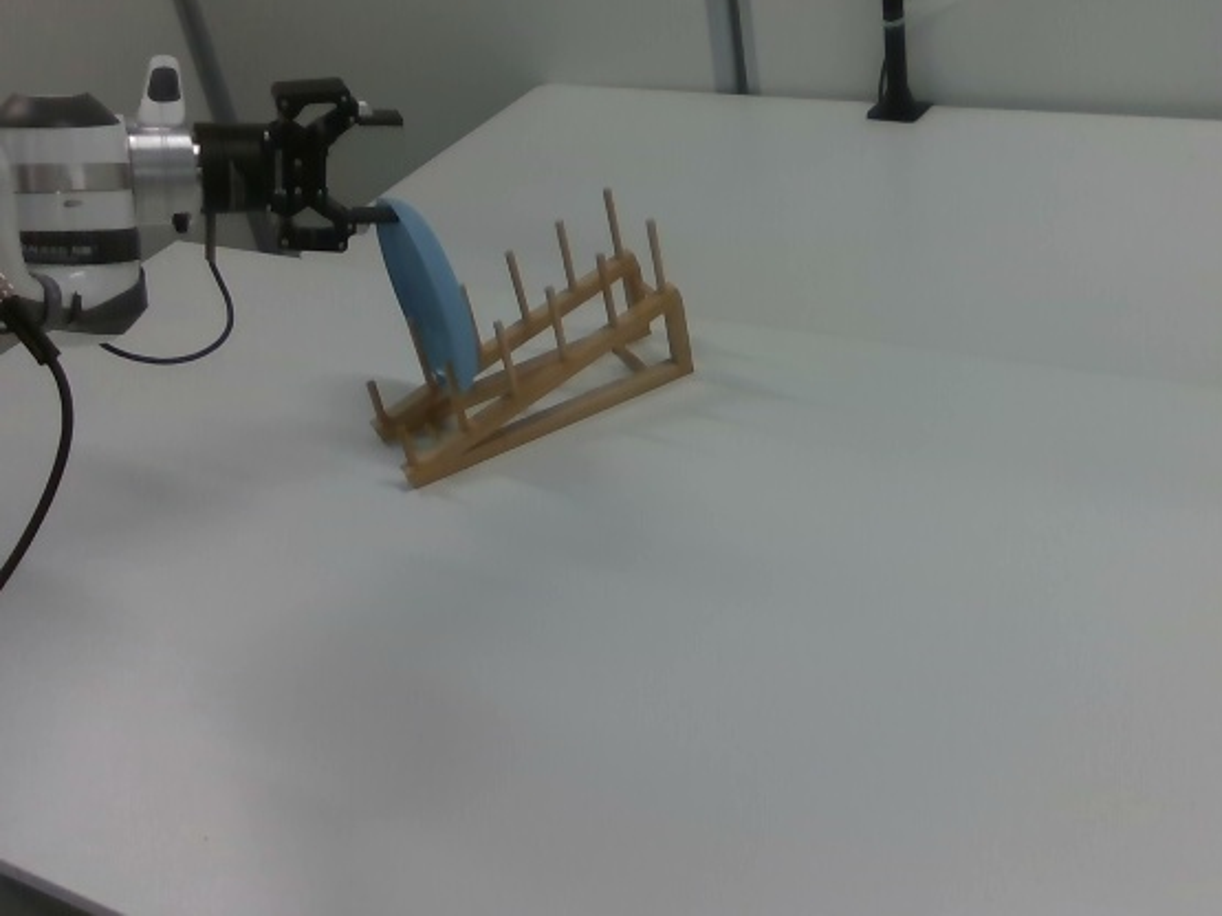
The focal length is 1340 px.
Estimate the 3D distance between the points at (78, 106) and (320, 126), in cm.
21.4
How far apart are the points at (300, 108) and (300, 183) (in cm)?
6.6
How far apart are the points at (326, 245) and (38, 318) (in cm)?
33.7
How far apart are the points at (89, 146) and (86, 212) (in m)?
0.047
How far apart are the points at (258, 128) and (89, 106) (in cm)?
16.1
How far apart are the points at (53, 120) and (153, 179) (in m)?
0.118
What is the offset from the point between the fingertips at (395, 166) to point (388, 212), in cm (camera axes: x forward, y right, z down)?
1.3, -0.9, 3.9
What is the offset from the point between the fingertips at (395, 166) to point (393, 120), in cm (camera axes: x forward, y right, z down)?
-3.5, 0.6, -3.4
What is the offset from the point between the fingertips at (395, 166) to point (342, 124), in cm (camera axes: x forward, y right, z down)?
-5.4, -3.2, -2.6
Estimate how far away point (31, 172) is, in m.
0.933
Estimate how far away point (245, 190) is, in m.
1.093
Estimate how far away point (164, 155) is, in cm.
105.3
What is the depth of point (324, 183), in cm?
114.8
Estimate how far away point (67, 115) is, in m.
0.944
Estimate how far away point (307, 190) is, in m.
1.135
